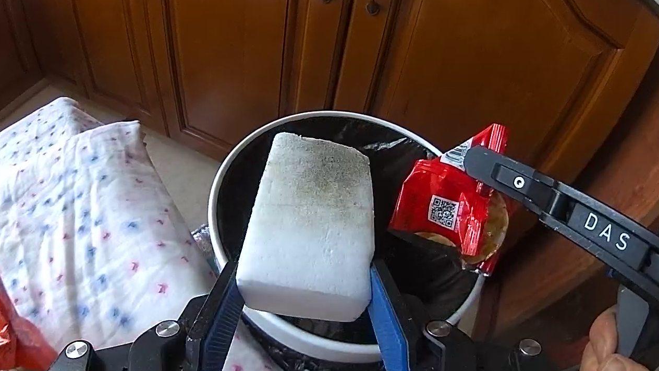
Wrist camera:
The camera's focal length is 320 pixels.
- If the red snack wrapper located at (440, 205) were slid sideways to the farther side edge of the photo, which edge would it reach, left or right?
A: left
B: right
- A
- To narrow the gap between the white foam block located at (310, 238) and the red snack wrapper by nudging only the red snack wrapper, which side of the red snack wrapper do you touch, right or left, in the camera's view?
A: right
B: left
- A
